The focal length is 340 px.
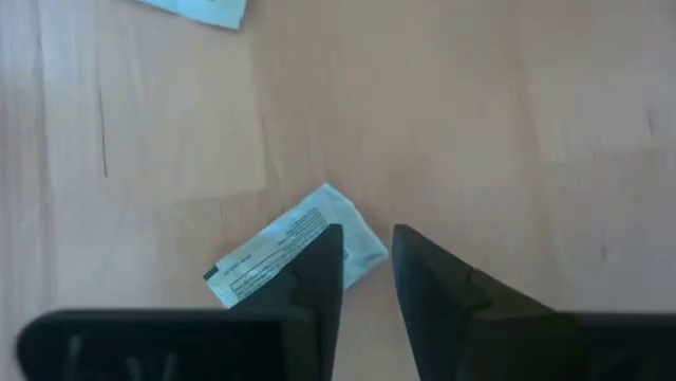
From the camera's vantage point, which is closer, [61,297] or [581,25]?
[581,25]

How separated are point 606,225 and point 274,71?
124 millimetres

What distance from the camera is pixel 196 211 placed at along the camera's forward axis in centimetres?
13.2

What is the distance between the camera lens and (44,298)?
137 mm

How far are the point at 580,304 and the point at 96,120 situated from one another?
189mm

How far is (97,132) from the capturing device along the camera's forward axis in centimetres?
13.8

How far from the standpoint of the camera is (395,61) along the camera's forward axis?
12.1 cm

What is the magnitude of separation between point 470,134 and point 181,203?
110mm

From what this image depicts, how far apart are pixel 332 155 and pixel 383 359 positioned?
0.072 metres

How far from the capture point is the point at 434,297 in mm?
76

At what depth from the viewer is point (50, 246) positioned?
0.138 metres

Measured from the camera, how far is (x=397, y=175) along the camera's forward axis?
11.8 cm

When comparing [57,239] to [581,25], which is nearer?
[581,25]

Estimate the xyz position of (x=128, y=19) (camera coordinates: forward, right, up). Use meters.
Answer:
(0.140, -0.087, 0.071)

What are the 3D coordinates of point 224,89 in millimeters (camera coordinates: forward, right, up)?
(131, -44, 39)

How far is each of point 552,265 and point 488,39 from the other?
0.078 m

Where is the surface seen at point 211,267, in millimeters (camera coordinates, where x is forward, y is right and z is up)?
(129, -48, -29)

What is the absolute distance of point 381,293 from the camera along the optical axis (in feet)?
0.380

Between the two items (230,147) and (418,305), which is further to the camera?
(230,147)

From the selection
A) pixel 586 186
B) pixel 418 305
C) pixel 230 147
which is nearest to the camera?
pixel 418 305

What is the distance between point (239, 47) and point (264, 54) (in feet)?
0.036

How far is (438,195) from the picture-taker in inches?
4.53

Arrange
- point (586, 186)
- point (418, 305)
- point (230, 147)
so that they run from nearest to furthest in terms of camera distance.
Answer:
point (418, 305) < point (586, 186) < point (230, 147)
